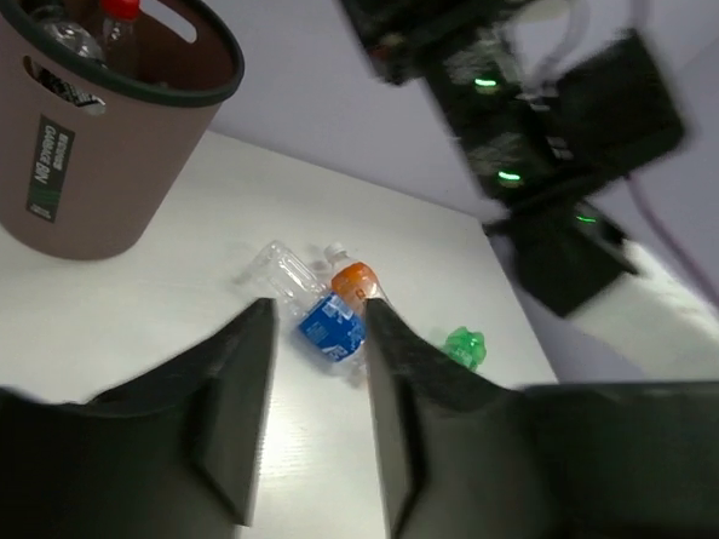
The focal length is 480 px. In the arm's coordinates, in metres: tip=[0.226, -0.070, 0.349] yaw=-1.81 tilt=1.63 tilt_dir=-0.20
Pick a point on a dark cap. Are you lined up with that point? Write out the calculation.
Dark cap: pixel (41, 0)
Spot straight below the gripper: (89, 537)
Error right in the picture: about -0.189 m
Error up in the picture: about 0.323 m
Picture right, in the arm's axes = (cos(yaw), sin(yaw)) = (cos(-1.81), sin(-1.81)) = (-0.237, -0.972)
Picture up, in the arm's axes = (-sin(yaw), cos(yaw)) = (0.972, -0.237)
Move = error right * picture right + error up * picture up = -0.189 * (-0.237, -0.972) + 0.323 * (0.972, -0.237) = (0.359, 0.107) m
New position = tip + move = (0.226, -0.070) + (0.359, 0.107) = (0.585, 0.037) m
Length of the move = sqrt(0.359^2 + 0.107^2) = 0.375 m
Lined up (within 0.02 m)? 0.375 >= 0.02, so no
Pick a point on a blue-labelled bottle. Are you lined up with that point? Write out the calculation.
Blue-labelled bottle: pixel (332, 328)
Spot straight below the gripper: (89, 537)
Error right in the picture: about 0.191 m
Error up in the picture: about 0.235 m
Picture right, in the arm's axes = (cos(yaw), sin(yaw)) = (cos(-1.81), sin(-1.81)) = (-0.237, -0.972)
Picture up, in the arm's axes = (-sin(yaw), cos(yaw)) = (0.972, -0.237)
Move = error right * picture right + error up * picture up = 0.191 * (-0.237, -0.972) + 0.235 * (0.972, -0.237) = (0.183, -0.241) m
New position = tip + move = (0.226, -0.070) + (0.183, -0.241) = (0.409, -0.311) m
Length of the move = sqrt(0.183^2 + (-0.241)^2) = 0.303 m
Lined up (within 0.02 m)? 0.303 >= 0.02, so no
